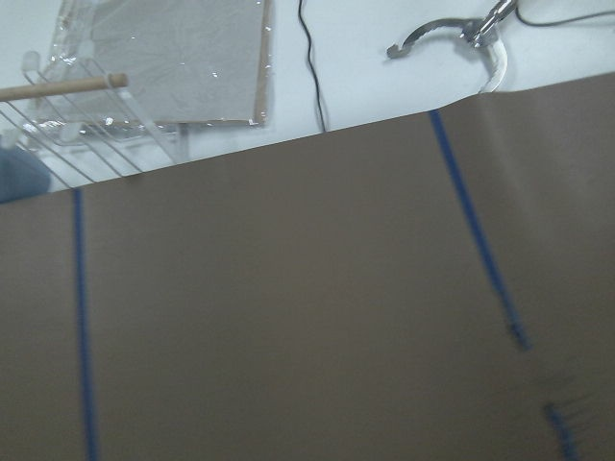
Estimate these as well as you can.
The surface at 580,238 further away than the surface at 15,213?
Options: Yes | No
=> No
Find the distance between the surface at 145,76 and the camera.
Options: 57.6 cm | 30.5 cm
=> 57.6 cm
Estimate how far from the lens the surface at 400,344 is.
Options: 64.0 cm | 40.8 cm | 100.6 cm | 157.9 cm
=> 40.8 cm
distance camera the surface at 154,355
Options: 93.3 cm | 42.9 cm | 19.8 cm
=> 42.9 cm
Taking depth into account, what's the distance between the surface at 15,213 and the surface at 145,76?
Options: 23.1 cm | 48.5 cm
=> 23.1 cm
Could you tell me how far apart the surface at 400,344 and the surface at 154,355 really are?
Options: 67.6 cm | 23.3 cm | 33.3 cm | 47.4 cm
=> 23.3 cm
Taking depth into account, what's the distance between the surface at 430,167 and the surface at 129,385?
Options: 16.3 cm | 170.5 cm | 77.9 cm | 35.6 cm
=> 35.6 cm
